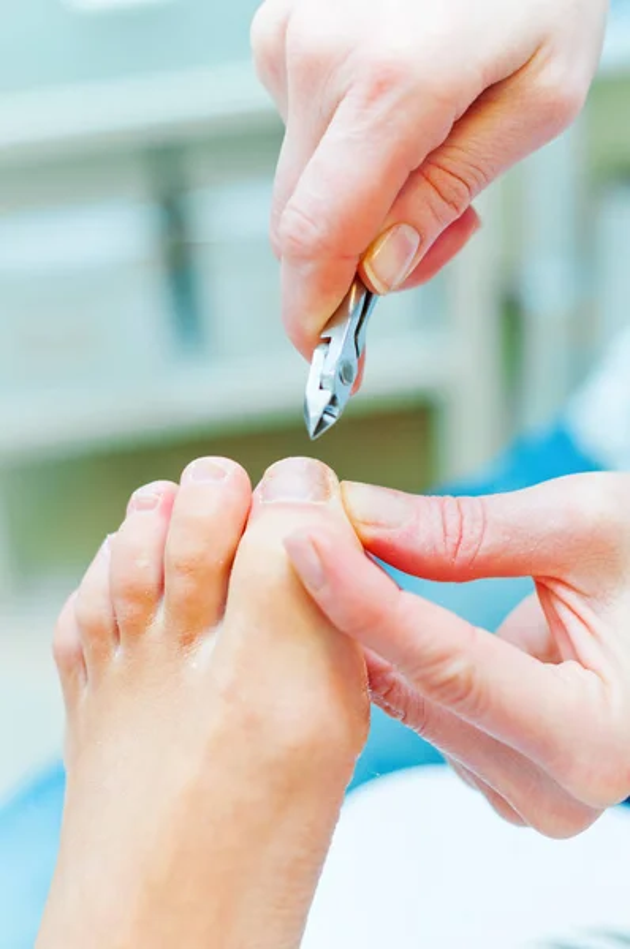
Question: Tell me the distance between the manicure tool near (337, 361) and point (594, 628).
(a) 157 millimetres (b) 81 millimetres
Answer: b

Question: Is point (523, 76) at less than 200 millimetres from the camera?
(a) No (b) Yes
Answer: a

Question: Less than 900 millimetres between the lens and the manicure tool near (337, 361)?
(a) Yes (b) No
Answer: a

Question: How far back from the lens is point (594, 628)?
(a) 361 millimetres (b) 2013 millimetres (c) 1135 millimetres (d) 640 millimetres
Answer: a

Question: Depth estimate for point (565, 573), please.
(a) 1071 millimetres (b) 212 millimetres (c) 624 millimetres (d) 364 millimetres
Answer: d

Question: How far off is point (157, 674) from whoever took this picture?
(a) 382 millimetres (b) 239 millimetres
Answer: a

